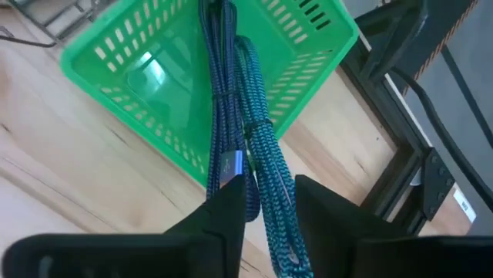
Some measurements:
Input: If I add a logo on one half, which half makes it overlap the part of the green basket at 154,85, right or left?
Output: left
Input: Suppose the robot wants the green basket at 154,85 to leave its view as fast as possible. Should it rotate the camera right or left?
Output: right
